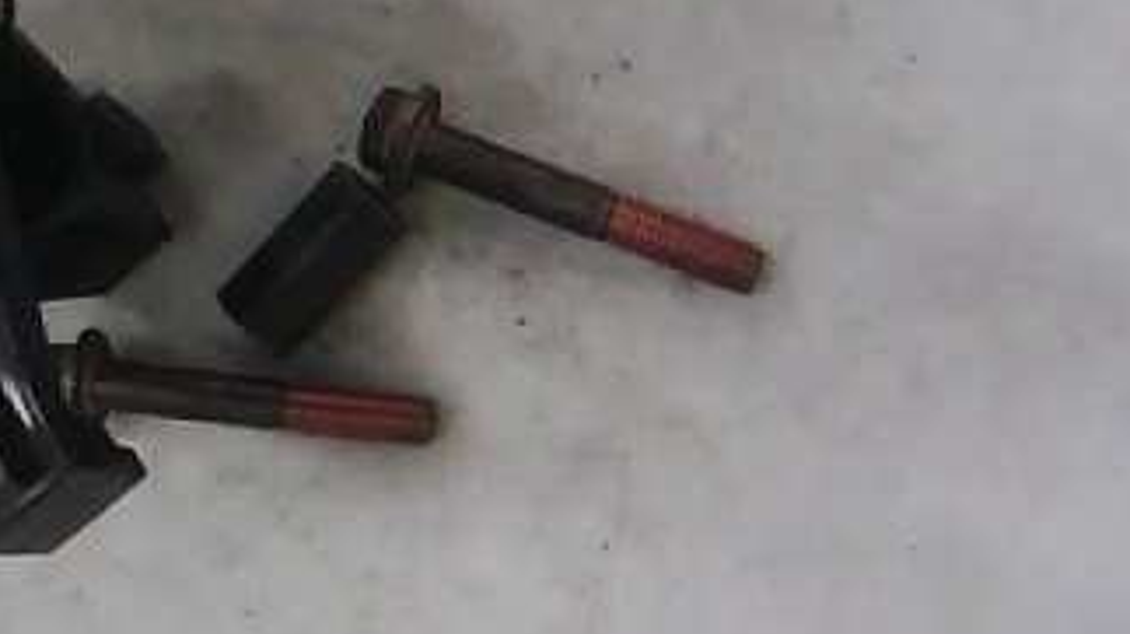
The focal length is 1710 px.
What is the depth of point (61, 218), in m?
0.275
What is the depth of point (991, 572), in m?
0.291
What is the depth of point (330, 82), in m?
0.318
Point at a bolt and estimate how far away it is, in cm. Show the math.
Pixel: (407, 138)
Endpoints: (370, 119), (703, 282)
Span in pixels = √((703 − 370)² + (282 − 119)²) = 371 px
Real span ≈ 6.5 cm
Distance = focal length × real span ÷ span in pixels = 1710 × 6.5 ÷ 371 = 30.0 cm
